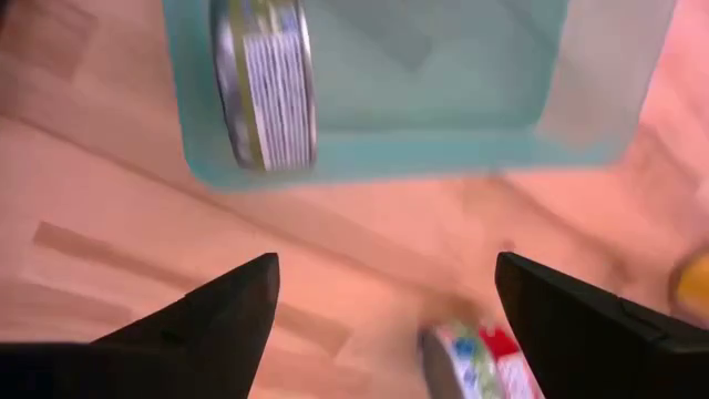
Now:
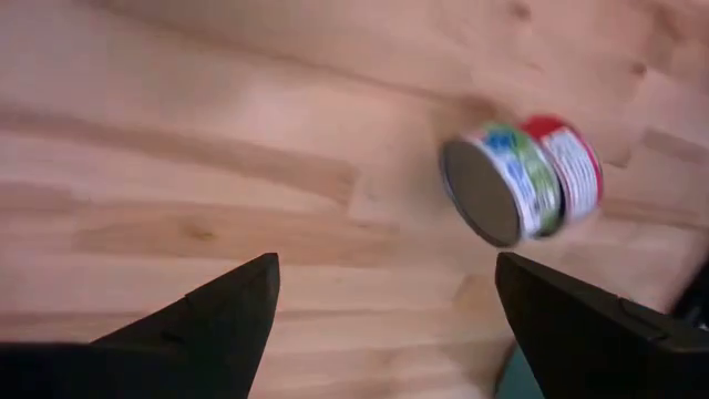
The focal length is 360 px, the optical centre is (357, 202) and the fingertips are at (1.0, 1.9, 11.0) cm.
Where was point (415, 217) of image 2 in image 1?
[387, 372]
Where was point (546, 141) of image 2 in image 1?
[502, 360]
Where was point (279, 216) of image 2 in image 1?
[279, 353]
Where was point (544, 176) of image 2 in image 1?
[492, 390]
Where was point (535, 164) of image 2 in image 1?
[486, 379]
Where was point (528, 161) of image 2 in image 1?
[482, 374]
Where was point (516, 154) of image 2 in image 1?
[474, 365]
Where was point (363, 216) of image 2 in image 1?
[346, 364]
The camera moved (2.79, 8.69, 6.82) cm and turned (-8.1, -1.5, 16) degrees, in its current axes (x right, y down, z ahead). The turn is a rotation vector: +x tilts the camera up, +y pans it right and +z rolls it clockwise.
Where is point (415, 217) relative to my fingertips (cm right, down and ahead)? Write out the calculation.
Same point in image 1: (387, 372)
Lens distortion: small
Without the rotation = (387, 372) rotated by (8.1, 1.5, -16) degrees = (431, 299)
Shift in y = 299 - 217 = 82 px
Pixels from centre = 299 - 202 = 97 px
Depth = (focal length * move down - pixels from centre * move ahead) / shift = (360 * 8.69 - 97 * 6.82) / 82 = (3128.4 - 661.54) / 82 = 2466.86 / 82 = 30.1 cm
Right of the camera = (x - centre x) * depth / focal length = (415 - 357) * 30.1 / 360 = 4.8 cm
Down from the camera = (y - centre y) * depth / focal length = (217 - 202) * 30.1 / 360 = 1.3 cm
Offset = (right, down, depth) - fingertips = (4.8, 1.3, 30.1) - (1.0, 1.9, 11.0) = (3.8, -0.6, 19.1) cm
If I closed now, would that point be between the fingertips? no
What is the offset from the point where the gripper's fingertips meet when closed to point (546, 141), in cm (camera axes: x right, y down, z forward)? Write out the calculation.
Same point in image 1: (502, 360)
Lens distortion: small
Without the rotation = (502, 360) rotated by (8.1, 1.5, -16) degrees = (537, 260)
Shift in y = 260 - 141 = 119 px
Pixels from centre = 260 - 202 = 58 px
Depth = (focal length * move down - pixels from centre * move ahead) / shift = (360 * 8.69 - 58 * 6.82) / 119 = (3128.4 - 395.56) / 119 = 2732.84 / 119 = 23.0 cm
Right of the camera = (x - centre x) * depth / focal length = (546 - 357) * 23.0 / 360 = 12.1 cm
Down from the camera = (y - centre y) * depth / focal length = (141 - 202) * 23.0 / 360 = -3.9 cm
Offset = (right, down, depth) - fingertips = (12.1, -3.9, 23.0) - (1.0, 1.9, 11.0) = (11.1, -5.8, 12.0) cm
If I closed now, would that point be between the fingertips? no
